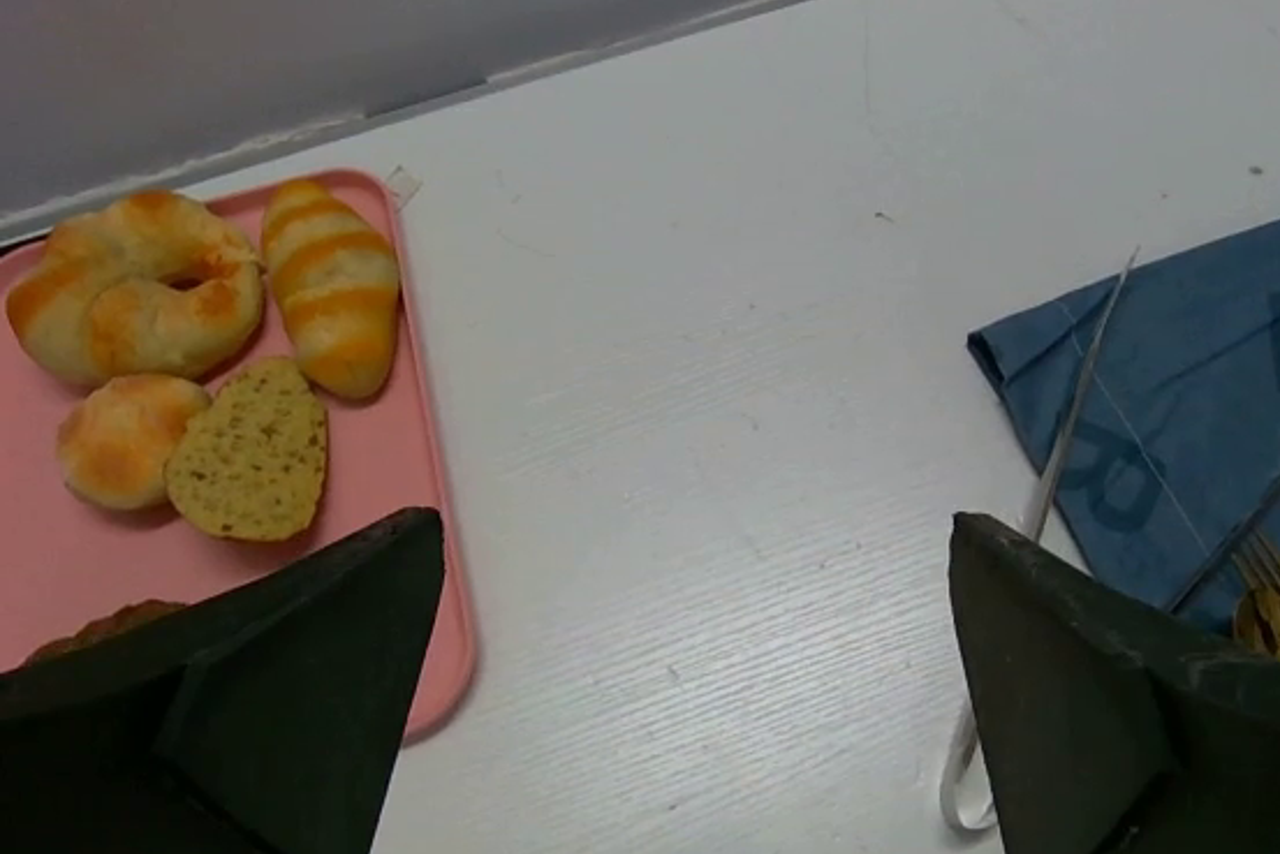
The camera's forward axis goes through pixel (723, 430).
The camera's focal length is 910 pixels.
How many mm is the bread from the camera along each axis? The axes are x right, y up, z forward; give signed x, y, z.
(-186, 70, 431)
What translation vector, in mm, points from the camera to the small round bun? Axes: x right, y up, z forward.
(-259, -5, 392)
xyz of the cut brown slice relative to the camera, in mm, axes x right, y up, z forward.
(-210, -9, 400)
